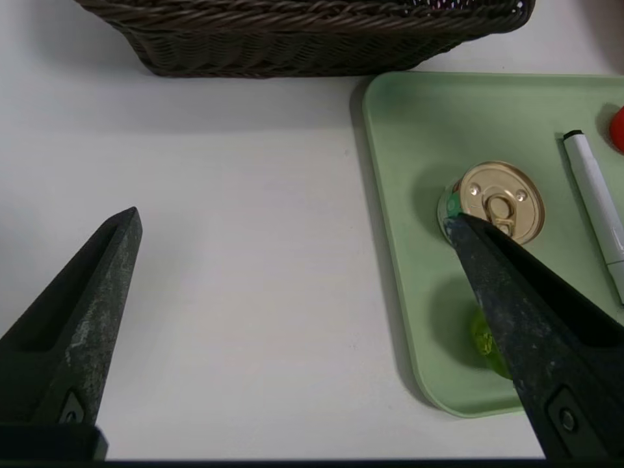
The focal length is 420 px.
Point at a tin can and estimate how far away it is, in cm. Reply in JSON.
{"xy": [495, 194], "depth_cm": 29.6}
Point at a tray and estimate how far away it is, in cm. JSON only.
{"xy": [452, 121], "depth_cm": 35.4}
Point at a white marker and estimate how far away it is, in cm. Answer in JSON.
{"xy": [617, 251], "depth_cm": 32.2}
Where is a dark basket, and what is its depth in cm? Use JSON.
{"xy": [198, 38], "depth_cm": 26.0}
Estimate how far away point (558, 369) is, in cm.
8.0
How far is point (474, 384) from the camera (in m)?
0.286
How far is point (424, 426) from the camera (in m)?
0.274
